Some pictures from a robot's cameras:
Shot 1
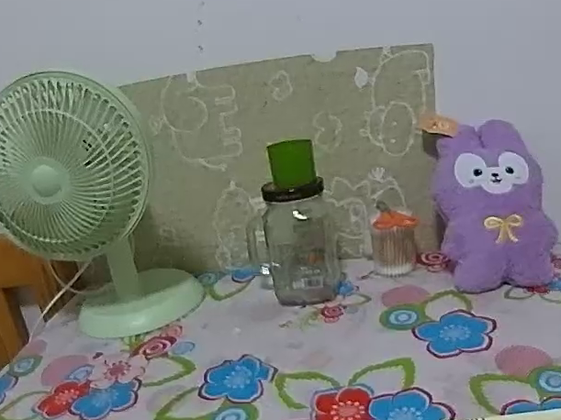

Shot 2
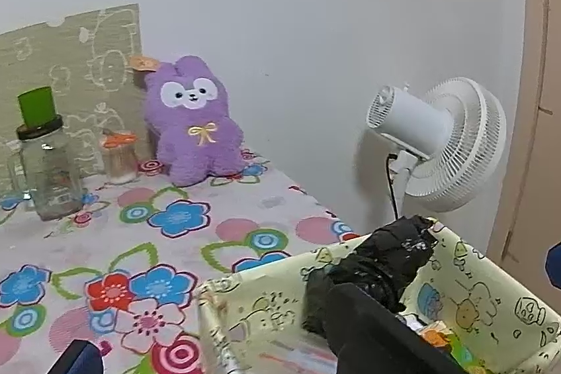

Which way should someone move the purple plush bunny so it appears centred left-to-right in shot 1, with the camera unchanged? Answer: left
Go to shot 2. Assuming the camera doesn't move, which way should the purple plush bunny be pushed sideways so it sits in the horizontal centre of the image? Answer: right
